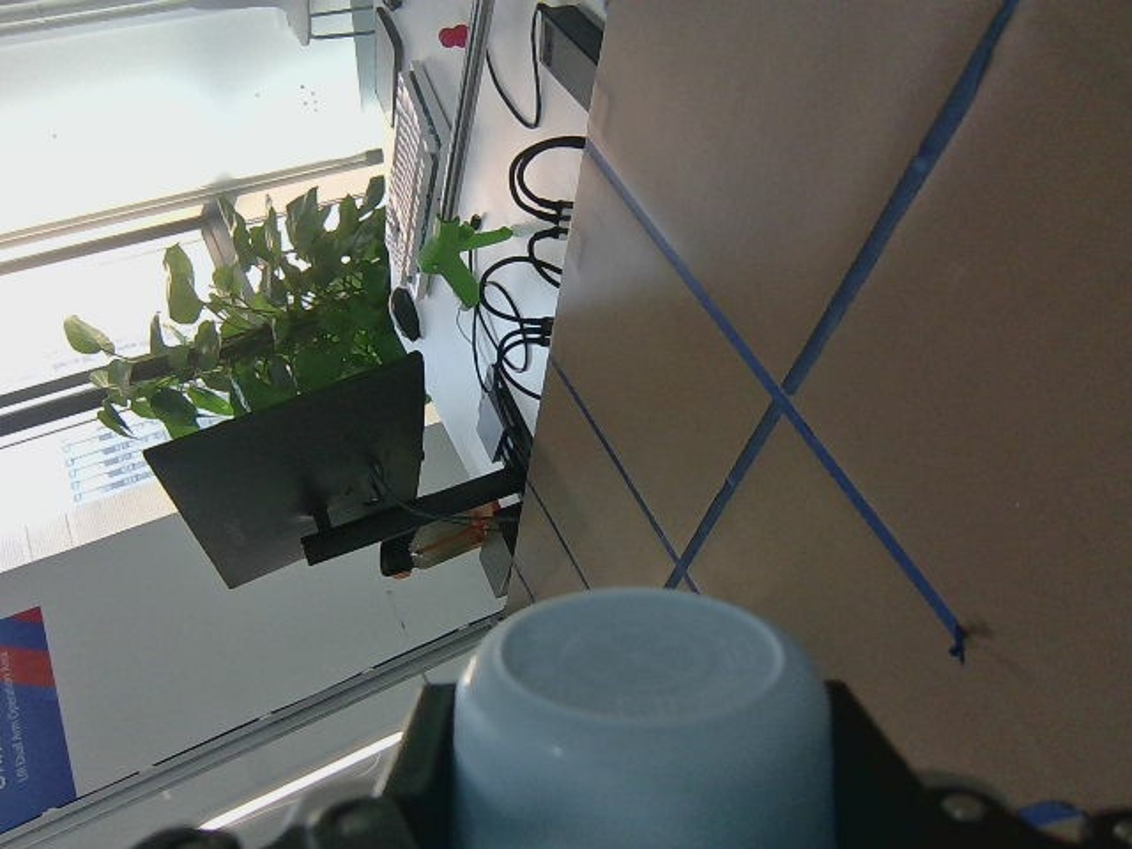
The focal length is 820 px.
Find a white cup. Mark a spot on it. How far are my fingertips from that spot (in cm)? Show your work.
Where the fingertips would meet: pixel (630, 720), depth ≈ 16.0 cm
White cup: pixel (630, 717), depth ≈ 11.4 cm
Forward = object depth − fingertip depth = 11.4 − 16.0 = -4.6 cm
Right of the fingertips ≈ -0.3 cm
Down from the fingertips ≈ -1.7 cm
Distance = √(forward² + right² + down²) = √((-4.6)² + (-0.3)² + (-1.7)²) = 4.9 cm
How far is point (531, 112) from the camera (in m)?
0.804
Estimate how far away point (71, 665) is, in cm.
228.3
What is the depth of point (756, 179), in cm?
42.9
